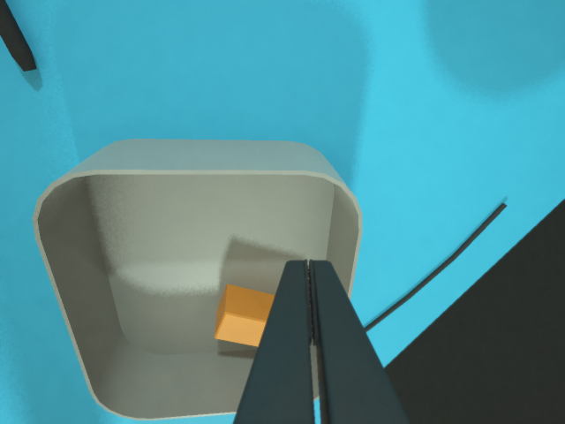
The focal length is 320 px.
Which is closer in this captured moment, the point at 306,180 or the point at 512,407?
the point at 306,180

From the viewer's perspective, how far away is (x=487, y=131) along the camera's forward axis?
200mm

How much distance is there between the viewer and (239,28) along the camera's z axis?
161 millimetres

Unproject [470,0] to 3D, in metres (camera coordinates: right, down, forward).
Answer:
(0.097, -0.110, 0.167)

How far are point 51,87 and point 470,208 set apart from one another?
265mm

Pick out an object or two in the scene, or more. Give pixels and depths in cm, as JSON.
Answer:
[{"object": "block", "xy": [242, 314], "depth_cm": 20.6}, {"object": "plug", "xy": [15, 39], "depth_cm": 14.7}, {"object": "bin", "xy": [181, 260], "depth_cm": 21.5}]

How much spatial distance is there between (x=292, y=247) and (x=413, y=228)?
0.286 ft

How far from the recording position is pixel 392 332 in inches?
10.79

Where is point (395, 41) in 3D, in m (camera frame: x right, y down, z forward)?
(0.061, -0.091, 0.172)

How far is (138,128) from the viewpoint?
0.582 feet

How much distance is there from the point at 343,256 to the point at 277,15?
5.21 inches

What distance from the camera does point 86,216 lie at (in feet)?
0.614

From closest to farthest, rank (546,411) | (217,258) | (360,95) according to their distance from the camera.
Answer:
(360,95) → (217,258) → (546,411)

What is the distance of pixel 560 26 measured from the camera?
0.177 meters

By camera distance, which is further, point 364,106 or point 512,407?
point 512,407

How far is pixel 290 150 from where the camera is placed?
17.1cm

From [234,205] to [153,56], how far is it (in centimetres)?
9.1

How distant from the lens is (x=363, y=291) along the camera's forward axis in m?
0.249
